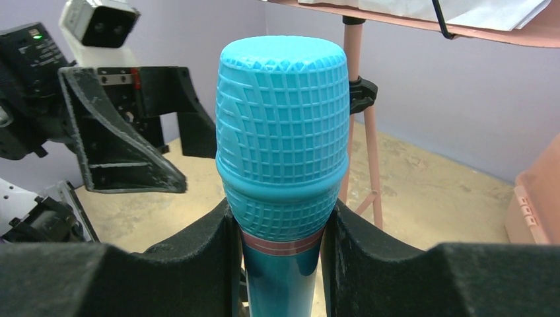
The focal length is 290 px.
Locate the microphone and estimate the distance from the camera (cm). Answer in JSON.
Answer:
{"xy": [284, 132], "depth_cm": 7.3}

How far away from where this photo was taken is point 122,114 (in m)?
0.274

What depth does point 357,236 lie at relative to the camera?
0.083 metres

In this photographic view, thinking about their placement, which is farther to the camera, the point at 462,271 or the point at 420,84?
the point at 420,84

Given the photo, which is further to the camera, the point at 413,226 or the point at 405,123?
the point at 405,123

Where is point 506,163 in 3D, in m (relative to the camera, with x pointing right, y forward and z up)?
(0.487, 0.626, 0.000)

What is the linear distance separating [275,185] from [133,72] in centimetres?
25.8

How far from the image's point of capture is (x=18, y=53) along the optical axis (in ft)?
0.809

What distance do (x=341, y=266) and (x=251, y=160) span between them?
0.038m

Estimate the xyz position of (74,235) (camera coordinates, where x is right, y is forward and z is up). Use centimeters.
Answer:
(-40.3, 54.3, -13.8)

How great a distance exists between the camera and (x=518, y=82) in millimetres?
548

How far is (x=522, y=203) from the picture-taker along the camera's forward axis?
1.429 ft

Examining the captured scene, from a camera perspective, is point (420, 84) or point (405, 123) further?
point (405, 123)

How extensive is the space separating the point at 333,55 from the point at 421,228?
56.1 centimetres

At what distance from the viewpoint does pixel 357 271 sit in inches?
2.46

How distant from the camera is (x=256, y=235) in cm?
9.7

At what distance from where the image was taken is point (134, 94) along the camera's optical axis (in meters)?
0.281

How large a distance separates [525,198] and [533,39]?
0.409 metres
